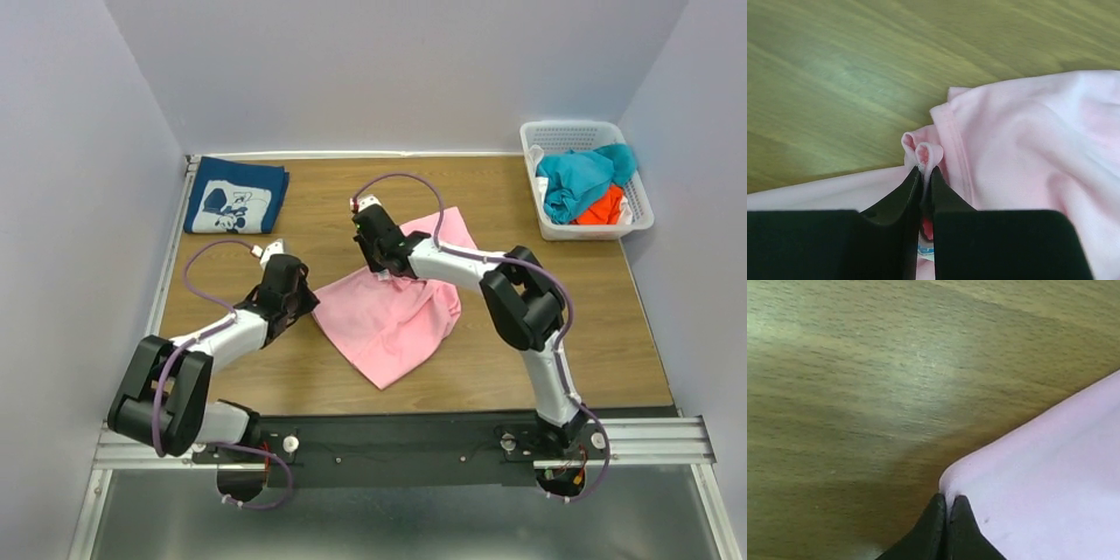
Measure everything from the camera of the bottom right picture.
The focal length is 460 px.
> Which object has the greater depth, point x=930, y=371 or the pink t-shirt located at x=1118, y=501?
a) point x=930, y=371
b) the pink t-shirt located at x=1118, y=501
b
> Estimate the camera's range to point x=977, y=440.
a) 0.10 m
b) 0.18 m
b
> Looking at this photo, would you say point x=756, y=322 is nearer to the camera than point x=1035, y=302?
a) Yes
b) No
a
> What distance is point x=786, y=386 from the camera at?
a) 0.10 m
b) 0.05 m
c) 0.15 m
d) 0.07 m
c
